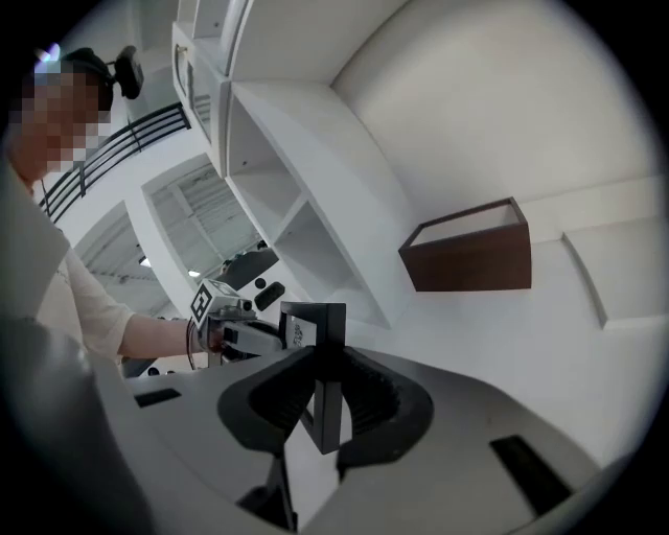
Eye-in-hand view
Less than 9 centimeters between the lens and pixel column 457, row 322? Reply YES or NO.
NO
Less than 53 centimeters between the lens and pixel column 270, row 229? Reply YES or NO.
YES
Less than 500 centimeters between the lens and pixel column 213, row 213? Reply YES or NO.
YES
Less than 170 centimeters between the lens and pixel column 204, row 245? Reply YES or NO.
NO
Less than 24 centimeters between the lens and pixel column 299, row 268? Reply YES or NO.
NO
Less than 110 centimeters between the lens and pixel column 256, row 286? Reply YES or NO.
YES
